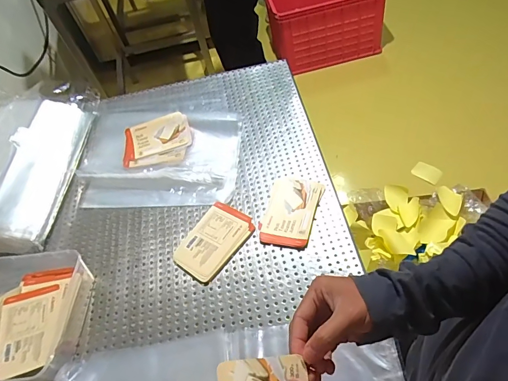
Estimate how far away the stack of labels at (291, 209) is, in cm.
67.6
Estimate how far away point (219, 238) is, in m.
0.654
